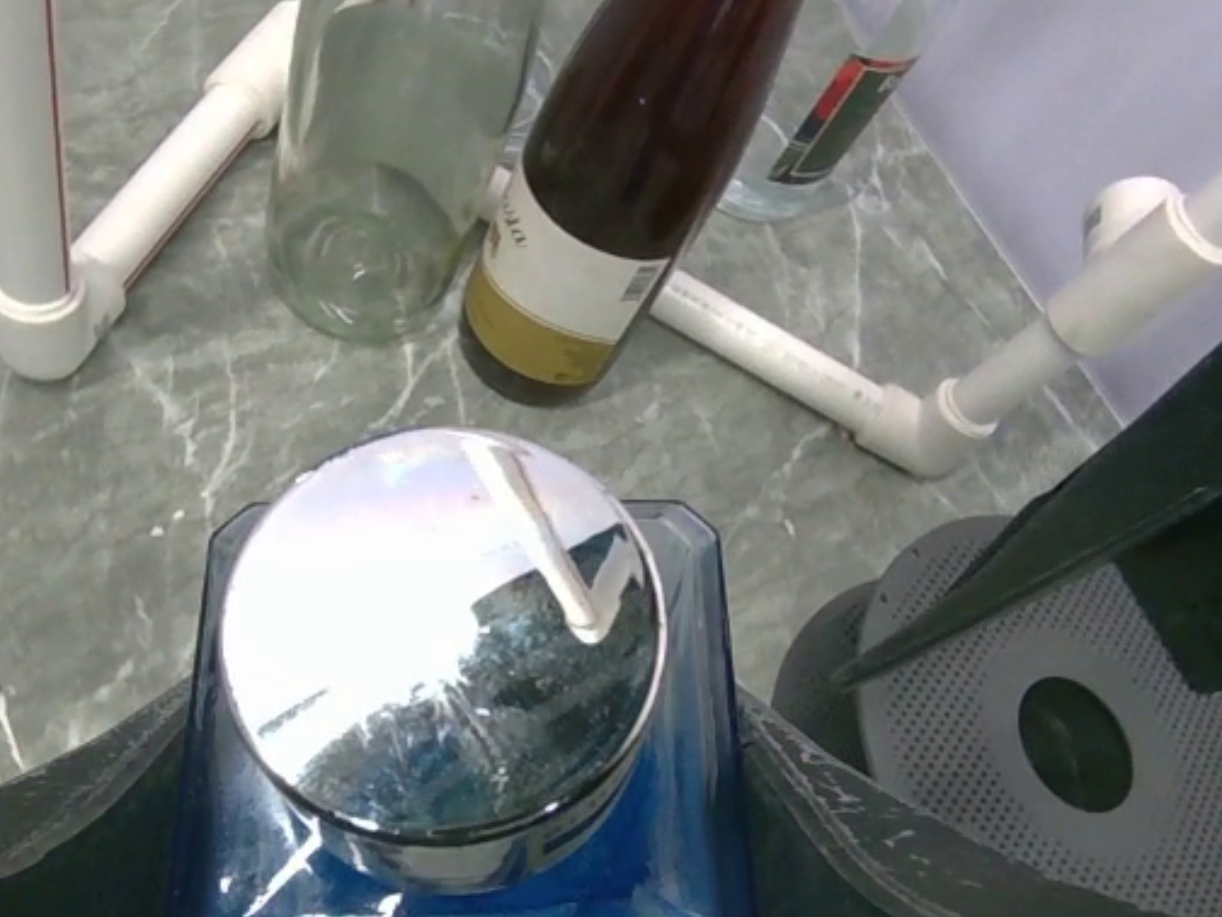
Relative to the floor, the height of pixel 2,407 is 0.000 meters.
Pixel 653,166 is 0.141 meters above the floor.
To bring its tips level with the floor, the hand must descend 0.236 meters.
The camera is 0.372 meters above the floor.
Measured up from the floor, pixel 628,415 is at 0.000 meters.
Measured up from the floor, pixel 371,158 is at 0.098 meters.
